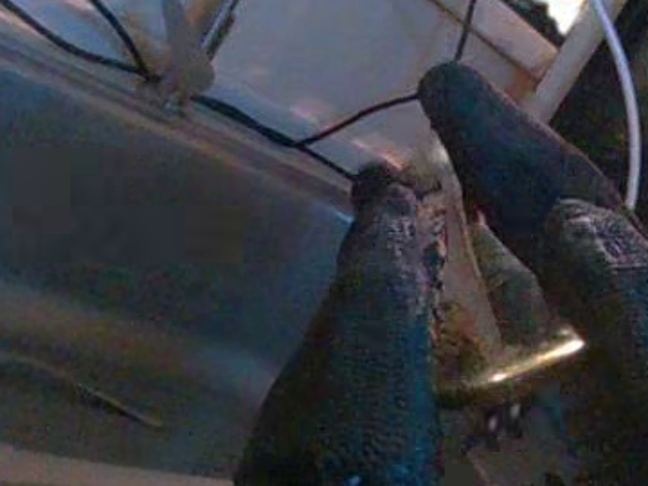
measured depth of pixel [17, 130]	0.476 m
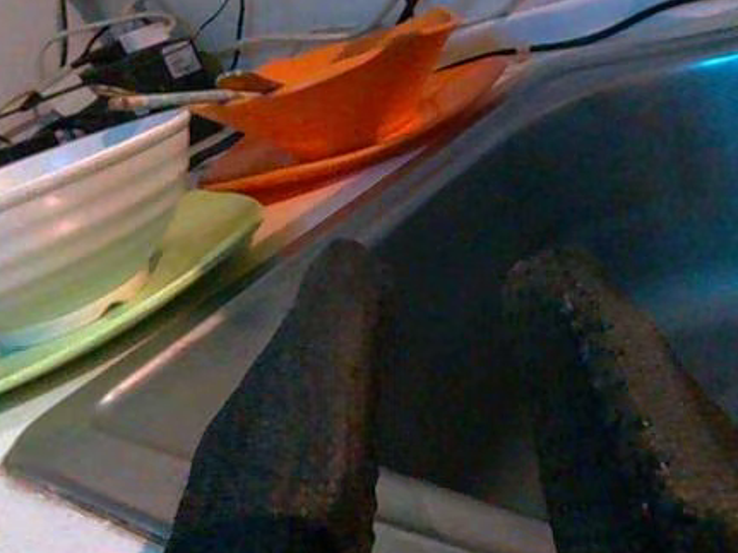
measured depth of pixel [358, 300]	0.087 m
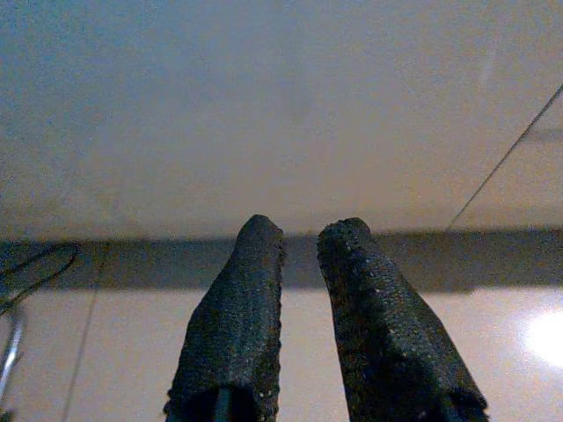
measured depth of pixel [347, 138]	0.420 m
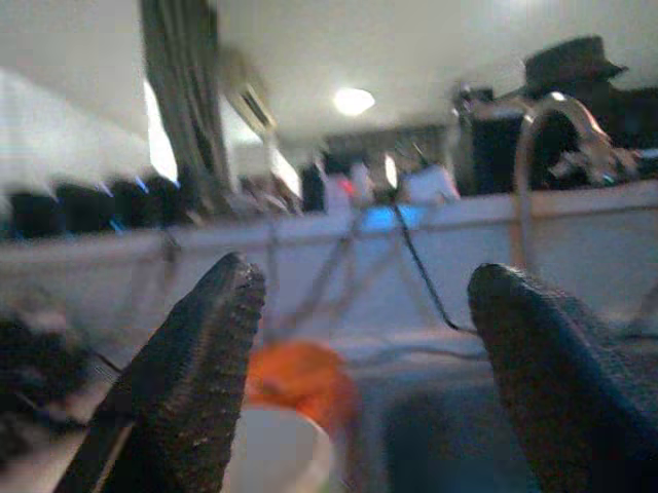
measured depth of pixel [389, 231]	0.614 m
